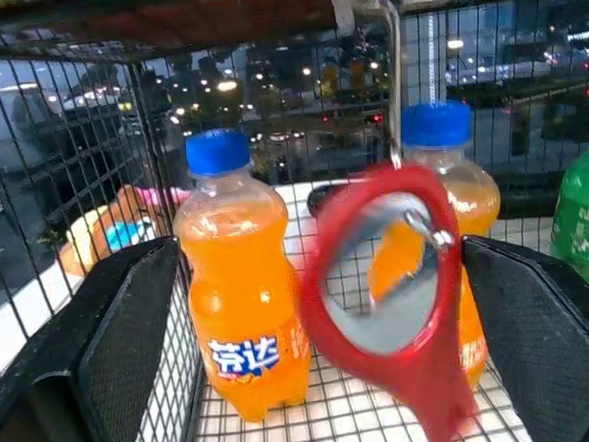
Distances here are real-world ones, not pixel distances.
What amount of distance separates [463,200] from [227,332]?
0.444 feet

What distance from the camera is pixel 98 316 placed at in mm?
65

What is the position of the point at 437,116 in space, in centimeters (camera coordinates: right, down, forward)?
(6.2, -4.5, 17.7)

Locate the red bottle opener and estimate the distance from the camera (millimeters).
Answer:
[435,383], 110 millimeters

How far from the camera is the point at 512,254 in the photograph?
84 millimetres

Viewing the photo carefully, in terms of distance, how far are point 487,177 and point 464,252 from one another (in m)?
0.11

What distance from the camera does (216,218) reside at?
19.4cm

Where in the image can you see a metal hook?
(395, 66)

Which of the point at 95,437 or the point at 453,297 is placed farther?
the point at 453,297

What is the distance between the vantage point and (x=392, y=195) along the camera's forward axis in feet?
0.32

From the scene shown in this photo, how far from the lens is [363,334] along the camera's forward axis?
102 millimetres

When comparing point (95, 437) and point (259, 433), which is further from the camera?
point (259, 433)

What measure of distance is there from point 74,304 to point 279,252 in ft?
0.49

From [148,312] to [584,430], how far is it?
7.7 centimetres

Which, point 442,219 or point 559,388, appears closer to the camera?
point 559,388

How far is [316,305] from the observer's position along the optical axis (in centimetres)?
9.5

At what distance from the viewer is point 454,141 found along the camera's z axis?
17.9 centimetres

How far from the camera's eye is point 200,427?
244mm

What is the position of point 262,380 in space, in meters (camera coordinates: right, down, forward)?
(-0.018, 0.091, 0.231)
